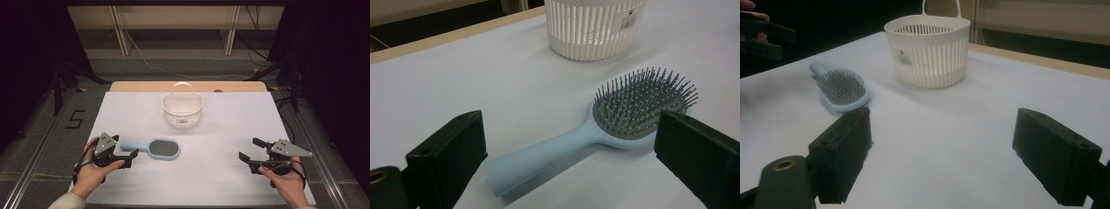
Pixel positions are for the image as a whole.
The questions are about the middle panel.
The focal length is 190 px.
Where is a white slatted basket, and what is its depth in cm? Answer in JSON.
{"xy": [592, 29], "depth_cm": 24.1}
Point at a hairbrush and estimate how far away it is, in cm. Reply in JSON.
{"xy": [597, 134], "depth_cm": 18.9}
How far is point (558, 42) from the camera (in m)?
0.278
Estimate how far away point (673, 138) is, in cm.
8.0
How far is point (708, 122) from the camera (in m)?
0.218
